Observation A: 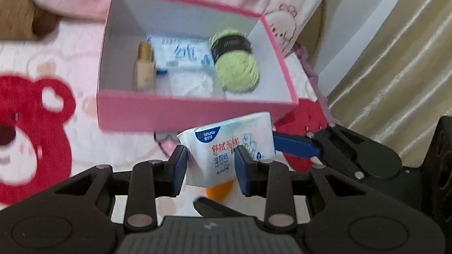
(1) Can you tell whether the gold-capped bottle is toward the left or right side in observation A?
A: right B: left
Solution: B: left
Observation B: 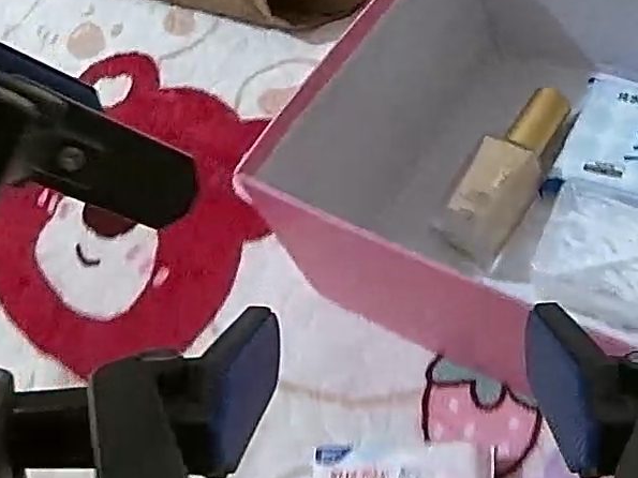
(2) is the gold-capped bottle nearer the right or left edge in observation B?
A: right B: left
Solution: A: right
